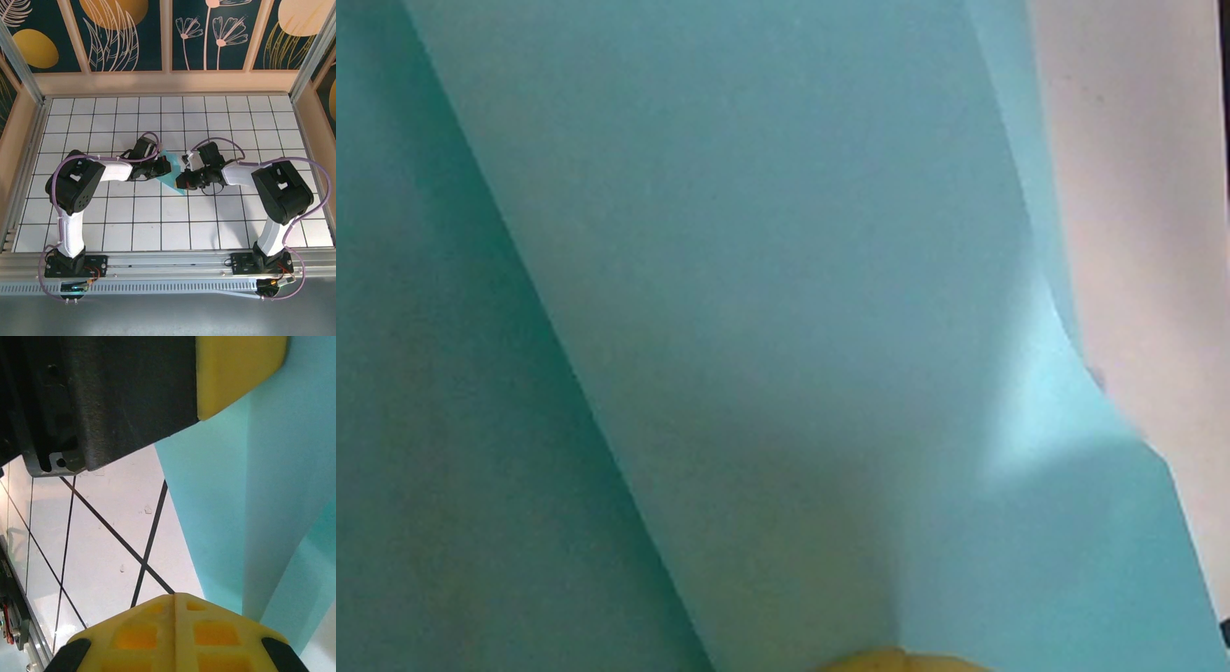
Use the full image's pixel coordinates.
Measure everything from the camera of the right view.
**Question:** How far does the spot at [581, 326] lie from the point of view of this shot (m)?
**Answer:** 0.076

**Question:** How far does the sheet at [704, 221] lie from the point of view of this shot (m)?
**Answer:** 0.078

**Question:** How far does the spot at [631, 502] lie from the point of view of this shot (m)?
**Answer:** 0.081

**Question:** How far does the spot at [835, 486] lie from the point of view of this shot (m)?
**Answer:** 0.087

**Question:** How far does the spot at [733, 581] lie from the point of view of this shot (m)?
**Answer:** 0.084

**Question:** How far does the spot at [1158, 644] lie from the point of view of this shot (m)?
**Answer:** 0.115

